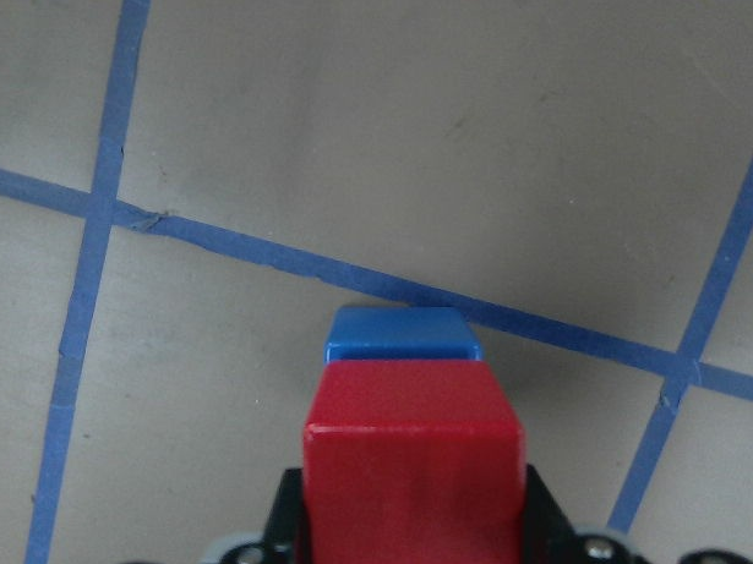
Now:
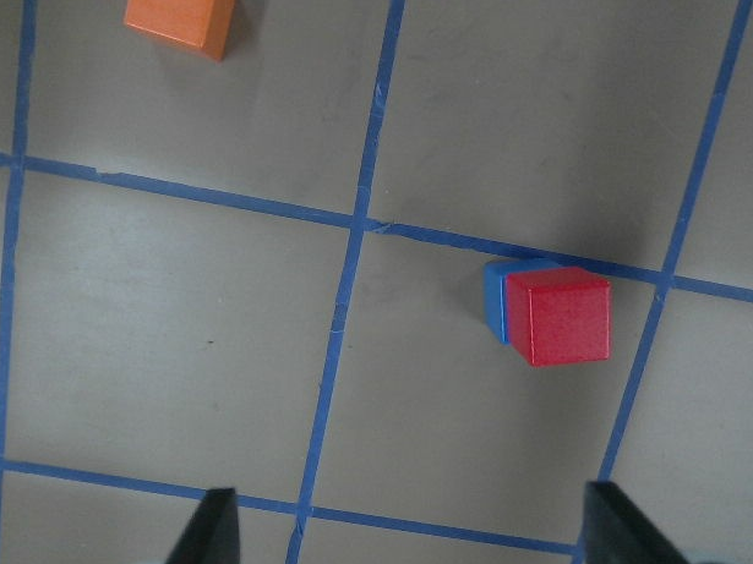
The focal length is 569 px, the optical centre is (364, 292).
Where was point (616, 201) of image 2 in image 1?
[599, 210]
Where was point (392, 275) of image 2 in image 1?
[163, 313]
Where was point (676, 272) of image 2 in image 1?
[705, 356]
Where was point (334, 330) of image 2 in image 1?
[57, 404]
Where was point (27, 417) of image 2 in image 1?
out of view
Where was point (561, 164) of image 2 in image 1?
[495, 128]
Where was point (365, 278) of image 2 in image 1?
[113, 313]
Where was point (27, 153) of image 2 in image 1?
out of view
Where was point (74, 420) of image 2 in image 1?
out of view
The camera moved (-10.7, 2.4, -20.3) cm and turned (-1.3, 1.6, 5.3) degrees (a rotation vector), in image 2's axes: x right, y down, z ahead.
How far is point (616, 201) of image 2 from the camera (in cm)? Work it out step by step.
In image 1: (599, 210)
Lens distortion: small
Without the rotation = (599, 210) rotated by (1.3, -1.6, -5.3) degrees = (572, 177)
Parallax in x = 572 - 616 = -44 px
Pixels from centre = 572 - 364 = 208 px
Depth = (focal length * move right - pixels from centre * move ahead) / parallax = (569 * (-10.7) - 208 * (-20.3)) / (-44) = (-6088.3 - (-4222.4)) / (-44) = -1865.9 / (-44) = 42.4 cm
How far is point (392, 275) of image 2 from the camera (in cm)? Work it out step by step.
In image 1: (163, 313)
Lens distortion: small
Without the rotation = (163, 313) rotated by (1.3, -1.6, -5.3) degrees = (147, 320)
Parallax in x = 147 - 392 = -245 px
Pixels from centre = 147 - 364 = -217 px
Depth = (focal length * move right - pixels from centre * move ahead) / parallax = (569 * (-10.7) - (-217) * (-20.3)) / (-245) = (-6088.3 - 4405.1) / (-245) = -10493.4 / (-245) = 42.8 cm
